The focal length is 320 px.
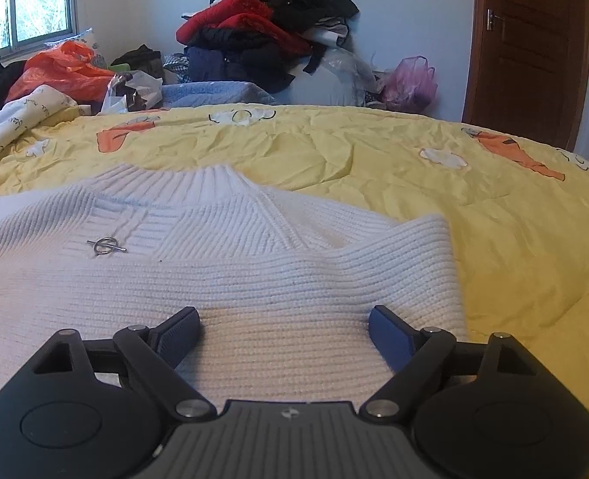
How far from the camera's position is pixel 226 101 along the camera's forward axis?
0.619m

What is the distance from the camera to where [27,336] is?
119 millimetres

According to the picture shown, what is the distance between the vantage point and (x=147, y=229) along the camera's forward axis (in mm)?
220

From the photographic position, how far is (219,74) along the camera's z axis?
130.8cm

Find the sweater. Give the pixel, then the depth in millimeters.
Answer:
(250, 278), 159 millimeters

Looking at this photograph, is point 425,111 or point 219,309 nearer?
point 219,309

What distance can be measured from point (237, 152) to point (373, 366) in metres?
0.280

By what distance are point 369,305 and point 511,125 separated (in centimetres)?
223.6

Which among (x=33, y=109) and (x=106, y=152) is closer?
(x=106, y=152)

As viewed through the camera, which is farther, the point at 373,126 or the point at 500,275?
the point at 373,126

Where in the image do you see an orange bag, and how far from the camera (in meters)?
[59,70], 0.648 meters

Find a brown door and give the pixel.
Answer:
(531, 35)

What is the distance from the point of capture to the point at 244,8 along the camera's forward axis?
4.028 ft

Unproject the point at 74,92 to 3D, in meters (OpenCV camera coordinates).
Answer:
(-0.578, -0.387, 0.637)

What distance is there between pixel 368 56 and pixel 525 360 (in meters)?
2.160

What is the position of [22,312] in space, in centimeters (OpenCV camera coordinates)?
(-15.4, 4.2, 13.1)

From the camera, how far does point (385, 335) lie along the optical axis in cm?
12.2

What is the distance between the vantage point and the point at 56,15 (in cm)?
143.7

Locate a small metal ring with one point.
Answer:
[105, 246]

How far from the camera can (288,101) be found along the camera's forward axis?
1.499 metres

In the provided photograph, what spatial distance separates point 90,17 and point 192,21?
123.5 cm
